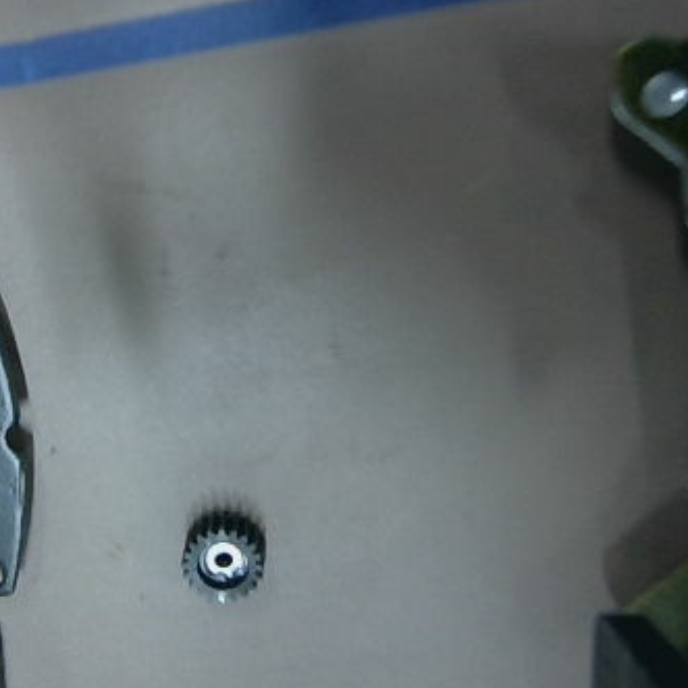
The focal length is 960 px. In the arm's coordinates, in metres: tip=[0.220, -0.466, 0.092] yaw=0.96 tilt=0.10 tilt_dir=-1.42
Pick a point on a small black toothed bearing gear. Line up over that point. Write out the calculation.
Small black toothed bearing gear: pixel (223, 545)
Spot straight below the gripper: (293, 452)
Gap right in the picture ≈ -0.018 m
Gap up in the picture ≈ -0.023 m
Picture right, in the arm's axes = (cos(yaw), sin(yaw)) = (cos(0.96), sin(0.96)) = (0.574, 0.819)
Picture up, in the arm's axes = (-sin(yaw), cos(yaw)) = (-0.819, 0.574)
Move = gap right × picture right + gap up × picture up = -0.018 × (0.574, 0.819) + (-0.023) × (-0.819, 0.574) = (0.009, -0.028) m
Goal = tip + move = (0.220, -0.466) + (0.009, -0.028) = (0.229, -0.494) m
Length of the move = √(0.009² + (-0.028)²) = 0.029 m
Lined up already (within 0.02 m)? 0.029 ≥ 0.02, so no
